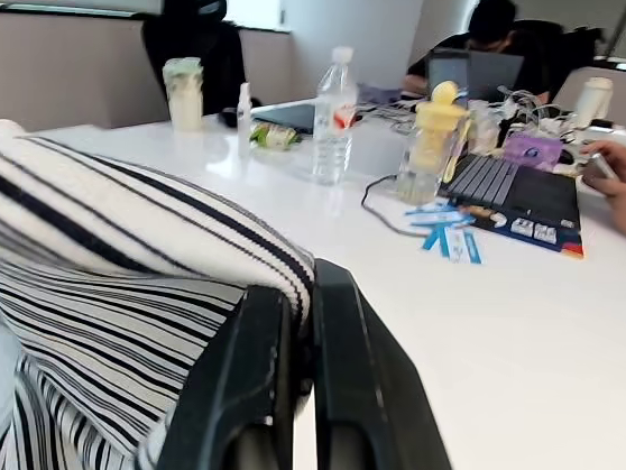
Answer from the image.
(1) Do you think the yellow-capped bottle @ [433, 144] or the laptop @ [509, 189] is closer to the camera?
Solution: the yellow-capped bottle
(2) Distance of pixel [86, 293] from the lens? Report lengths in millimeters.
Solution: 120 mm
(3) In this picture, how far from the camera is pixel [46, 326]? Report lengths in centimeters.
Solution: 14.1 cm
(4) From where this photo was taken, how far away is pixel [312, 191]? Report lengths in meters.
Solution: 0.596 m
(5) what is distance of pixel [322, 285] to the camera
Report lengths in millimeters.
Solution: 78 mm
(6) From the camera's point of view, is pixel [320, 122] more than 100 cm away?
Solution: nope
